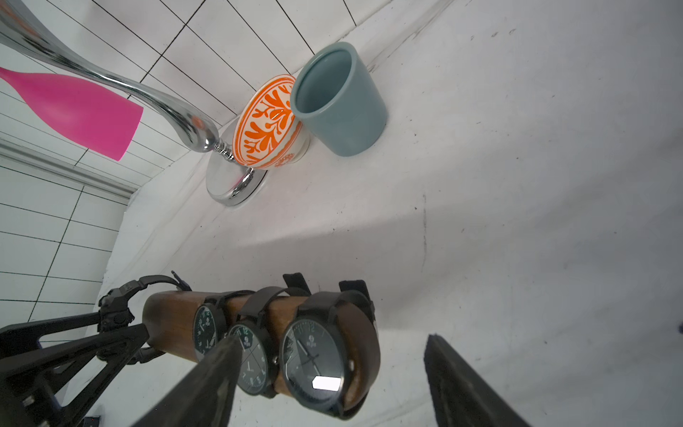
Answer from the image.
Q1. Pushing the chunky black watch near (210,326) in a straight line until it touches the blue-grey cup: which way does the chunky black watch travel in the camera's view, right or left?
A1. right

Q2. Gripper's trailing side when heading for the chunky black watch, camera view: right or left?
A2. right

